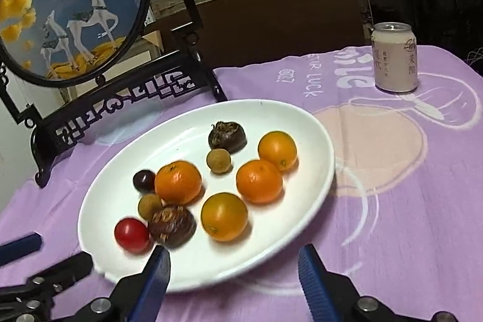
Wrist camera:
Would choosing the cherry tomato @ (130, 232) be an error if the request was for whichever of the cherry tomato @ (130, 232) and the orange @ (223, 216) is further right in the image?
Yes

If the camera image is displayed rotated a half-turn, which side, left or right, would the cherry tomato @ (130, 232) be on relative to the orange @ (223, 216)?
Right

